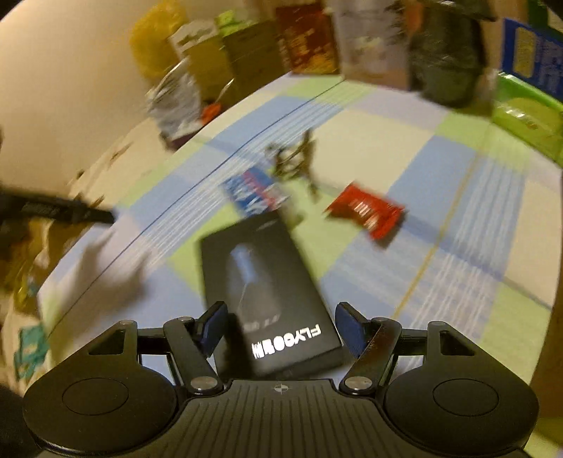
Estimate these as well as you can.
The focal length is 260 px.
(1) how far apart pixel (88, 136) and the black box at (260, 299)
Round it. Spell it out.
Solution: one hundred seventy-seven centimetres
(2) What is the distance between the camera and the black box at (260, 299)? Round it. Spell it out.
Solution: fifteen centimetres
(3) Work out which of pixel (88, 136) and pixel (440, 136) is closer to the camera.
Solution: pixel (440, 136)
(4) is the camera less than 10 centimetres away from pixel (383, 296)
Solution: no
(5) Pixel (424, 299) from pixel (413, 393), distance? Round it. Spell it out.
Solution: sixteen centimetres
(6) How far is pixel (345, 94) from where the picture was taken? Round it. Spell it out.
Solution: forty centimetres
